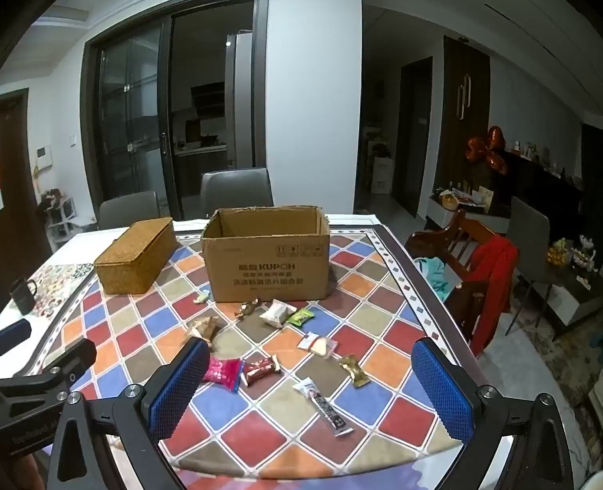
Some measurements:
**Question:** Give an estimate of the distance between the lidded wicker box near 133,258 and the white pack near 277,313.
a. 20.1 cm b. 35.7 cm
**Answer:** b. 35.7 cm

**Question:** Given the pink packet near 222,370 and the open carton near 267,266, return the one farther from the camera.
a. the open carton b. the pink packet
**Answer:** a. the open carton

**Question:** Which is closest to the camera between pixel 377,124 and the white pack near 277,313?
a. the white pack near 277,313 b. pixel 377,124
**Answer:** a. the white pack near 277,313

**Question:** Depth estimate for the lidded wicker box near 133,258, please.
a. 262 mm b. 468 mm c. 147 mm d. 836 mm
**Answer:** b. 468 mm

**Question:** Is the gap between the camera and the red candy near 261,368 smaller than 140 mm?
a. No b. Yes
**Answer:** a. No

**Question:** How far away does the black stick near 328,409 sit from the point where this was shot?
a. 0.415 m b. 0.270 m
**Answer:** b. 0.270 m

